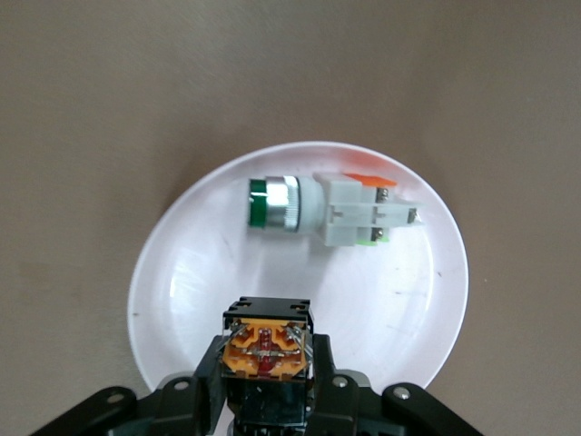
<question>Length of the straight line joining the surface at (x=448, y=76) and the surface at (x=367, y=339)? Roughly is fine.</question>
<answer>Around 16cm, point to point.</answer>
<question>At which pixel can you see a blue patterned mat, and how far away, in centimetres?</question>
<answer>The camera can't see the blue patterned mat from here.</answer>
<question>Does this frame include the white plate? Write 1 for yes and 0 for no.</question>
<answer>1</answer>
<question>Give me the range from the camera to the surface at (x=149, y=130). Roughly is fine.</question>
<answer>Approximately 17cm.</answer>
